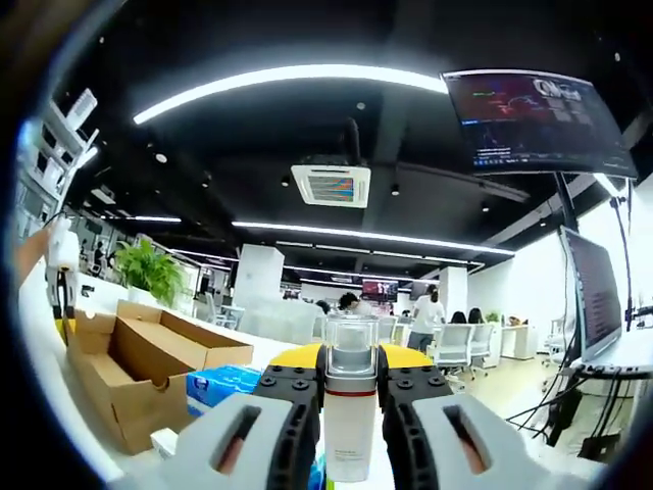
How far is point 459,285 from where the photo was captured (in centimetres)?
536.3

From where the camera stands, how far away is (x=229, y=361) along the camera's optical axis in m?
0.27

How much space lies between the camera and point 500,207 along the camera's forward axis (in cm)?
300.0

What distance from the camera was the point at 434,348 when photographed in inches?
94.44

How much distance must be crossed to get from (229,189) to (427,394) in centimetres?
388.2

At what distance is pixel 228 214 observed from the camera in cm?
402.9

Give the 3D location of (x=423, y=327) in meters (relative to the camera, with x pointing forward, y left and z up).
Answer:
(2.887, -1.185, -1.167)

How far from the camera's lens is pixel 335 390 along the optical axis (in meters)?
0.09

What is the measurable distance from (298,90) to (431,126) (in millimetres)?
1443

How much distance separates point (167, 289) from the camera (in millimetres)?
677

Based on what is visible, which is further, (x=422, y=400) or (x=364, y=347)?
(x=364, y=347)

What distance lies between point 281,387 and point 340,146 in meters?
2.64

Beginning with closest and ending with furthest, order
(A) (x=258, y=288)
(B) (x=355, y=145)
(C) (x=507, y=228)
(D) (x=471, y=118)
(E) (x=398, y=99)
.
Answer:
(D) (x=471, y=118)
(E) (x=398, y=99)
(B) (x=355, y=145)
(C) (x=507, y=228)
(A) (x=258, y=288)

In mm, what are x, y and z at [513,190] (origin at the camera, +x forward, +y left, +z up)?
(2506, -2666, 915)

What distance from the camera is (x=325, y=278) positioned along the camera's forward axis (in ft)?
17.97

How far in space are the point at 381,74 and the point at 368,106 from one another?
0.56 m

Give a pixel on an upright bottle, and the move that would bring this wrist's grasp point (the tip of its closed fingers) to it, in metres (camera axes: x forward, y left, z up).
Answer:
(349, 408), offset (-0.041, 0.009, -0.026)

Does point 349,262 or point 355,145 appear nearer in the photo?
point 355,145
